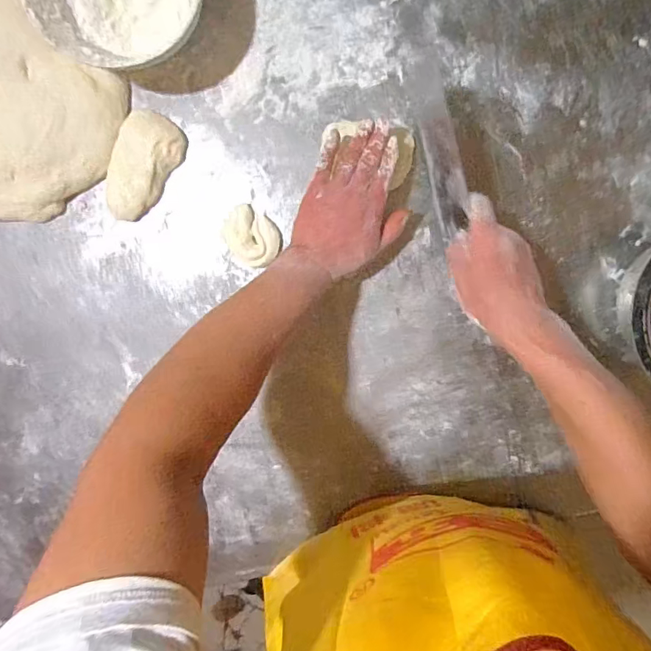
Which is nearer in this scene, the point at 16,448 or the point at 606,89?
the point at 606,89

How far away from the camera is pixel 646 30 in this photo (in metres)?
0.476

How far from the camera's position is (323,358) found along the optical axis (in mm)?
548

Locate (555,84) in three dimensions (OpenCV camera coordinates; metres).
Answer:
(0.261, -0.273, 0.490)

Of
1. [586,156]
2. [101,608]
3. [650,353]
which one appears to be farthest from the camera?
[586,156]

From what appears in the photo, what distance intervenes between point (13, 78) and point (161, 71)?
0.468 feet

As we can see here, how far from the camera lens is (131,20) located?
1.557 feet

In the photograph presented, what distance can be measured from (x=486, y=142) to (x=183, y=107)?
341 mm

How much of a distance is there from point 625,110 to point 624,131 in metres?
0.023

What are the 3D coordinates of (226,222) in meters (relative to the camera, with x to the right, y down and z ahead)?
(-0.111, -0.117, 0.526)

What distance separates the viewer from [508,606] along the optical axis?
24.4 centimetres

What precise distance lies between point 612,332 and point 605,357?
0.031m

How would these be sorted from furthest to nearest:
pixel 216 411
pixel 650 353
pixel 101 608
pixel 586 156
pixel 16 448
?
pixel 16 448, pixel 586 156, pixel 650 353, pixel 216 411, pixel 101 608

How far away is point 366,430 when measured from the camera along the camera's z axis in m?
0.564

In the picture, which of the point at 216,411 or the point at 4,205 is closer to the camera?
the point at 216,411

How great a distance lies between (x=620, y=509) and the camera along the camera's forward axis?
0.343m

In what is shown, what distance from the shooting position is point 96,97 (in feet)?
1.621

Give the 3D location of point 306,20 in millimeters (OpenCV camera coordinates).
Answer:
(-21, -336, 486)

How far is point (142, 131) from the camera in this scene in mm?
497

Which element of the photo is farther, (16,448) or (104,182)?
(16,448)

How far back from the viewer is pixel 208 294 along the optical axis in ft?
1.783

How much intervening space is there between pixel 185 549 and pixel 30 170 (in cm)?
42.9

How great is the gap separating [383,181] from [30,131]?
0.370 m
